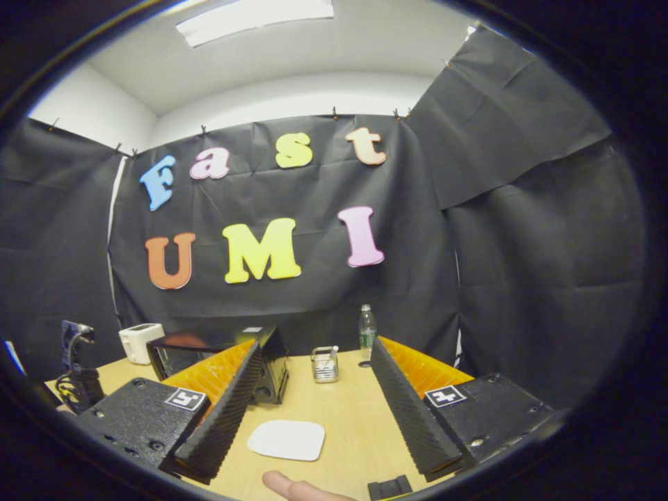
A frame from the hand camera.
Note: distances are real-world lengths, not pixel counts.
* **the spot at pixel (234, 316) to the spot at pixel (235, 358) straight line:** 89.6 centimeters
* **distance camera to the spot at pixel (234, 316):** 88.2 centimeters
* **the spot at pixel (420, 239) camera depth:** 98.5 centimeters
